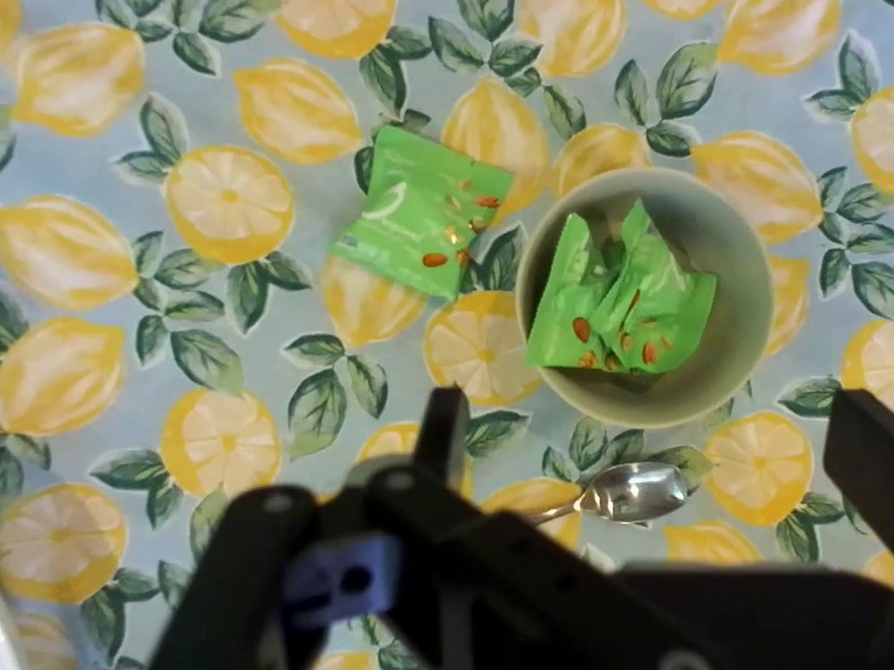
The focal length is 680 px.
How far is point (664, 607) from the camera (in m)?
0.088
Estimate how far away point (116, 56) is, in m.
0.424
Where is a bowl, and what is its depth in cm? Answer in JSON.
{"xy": [641, 401], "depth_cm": 40.6}
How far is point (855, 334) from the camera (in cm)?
44.6
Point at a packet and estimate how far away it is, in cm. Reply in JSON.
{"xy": [438, 192], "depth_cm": 42.0}
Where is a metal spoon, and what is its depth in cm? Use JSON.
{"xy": [636, 491], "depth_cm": 43.1}
